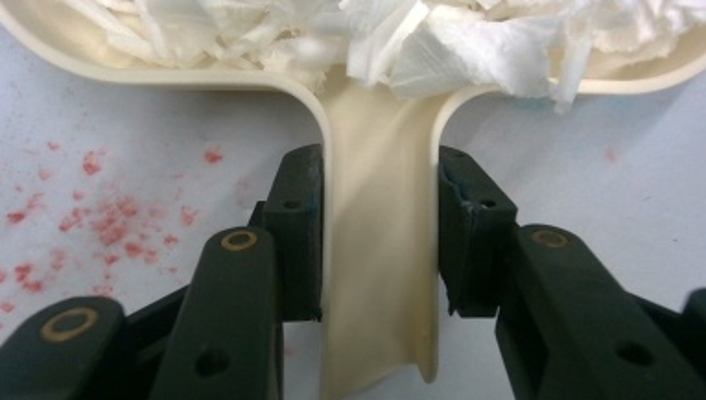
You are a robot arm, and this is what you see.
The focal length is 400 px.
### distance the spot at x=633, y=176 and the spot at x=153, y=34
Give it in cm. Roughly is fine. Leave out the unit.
13

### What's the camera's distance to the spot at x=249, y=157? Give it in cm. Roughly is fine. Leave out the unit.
11

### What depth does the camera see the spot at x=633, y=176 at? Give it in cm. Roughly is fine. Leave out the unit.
12

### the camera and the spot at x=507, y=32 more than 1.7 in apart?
yes

